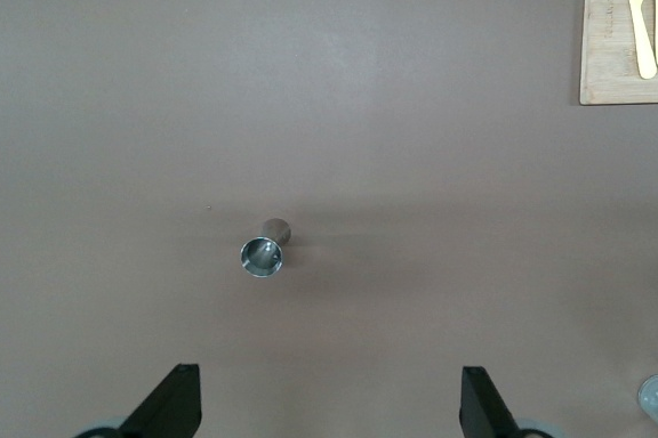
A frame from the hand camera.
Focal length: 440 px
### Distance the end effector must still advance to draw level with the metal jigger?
About 383 millimetres

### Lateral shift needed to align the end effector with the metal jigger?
116 millimetres left

